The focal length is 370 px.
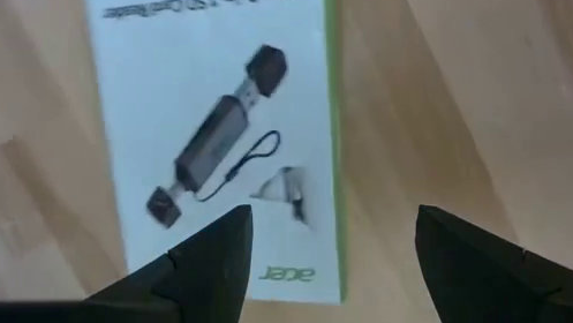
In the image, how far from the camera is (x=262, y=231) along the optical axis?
0.474 feet

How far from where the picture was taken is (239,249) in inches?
3.33

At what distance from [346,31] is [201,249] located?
0.09m

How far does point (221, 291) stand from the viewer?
0.238ft

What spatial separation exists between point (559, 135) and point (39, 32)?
205mm

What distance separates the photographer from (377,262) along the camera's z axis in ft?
0.47

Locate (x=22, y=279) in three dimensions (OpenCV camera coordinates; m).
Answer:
(-0.134, 0.060, 0.197)

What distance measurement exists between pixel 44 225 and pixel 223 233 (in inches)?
5.69

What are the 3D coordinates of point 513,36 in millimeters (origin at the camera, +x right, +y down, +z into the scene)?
(72, -40, 115)

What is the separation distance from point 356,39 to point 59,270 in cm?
17.7

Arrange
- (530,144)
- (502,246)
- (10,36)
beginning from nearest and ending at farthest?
1. (502,246)
2. (530,144)
3. (10,36)

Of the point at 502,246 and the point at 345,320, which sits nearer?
the point at 502,246

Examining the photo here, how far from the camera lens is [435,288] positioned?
0.310ft

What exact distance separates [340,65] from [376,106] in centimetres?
1.9

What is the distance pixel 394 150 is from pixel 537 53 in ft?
0.18

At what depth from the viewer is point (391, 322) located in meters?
0.15

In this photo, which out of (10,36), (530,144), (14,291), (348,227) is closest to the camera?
(530,144)

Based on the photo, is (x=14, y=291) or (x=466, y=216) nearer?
(x=466, y=216)

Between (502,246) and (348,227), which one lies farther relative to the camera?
(348,227)

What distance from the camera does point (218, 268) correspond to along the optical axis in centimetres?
7.2

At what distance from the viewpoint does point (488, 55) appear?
11.8cm

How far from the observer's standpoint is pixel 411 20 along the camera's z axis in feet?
0.40

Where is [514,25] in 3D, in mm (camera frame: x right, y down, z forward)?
(72, -43, 114)
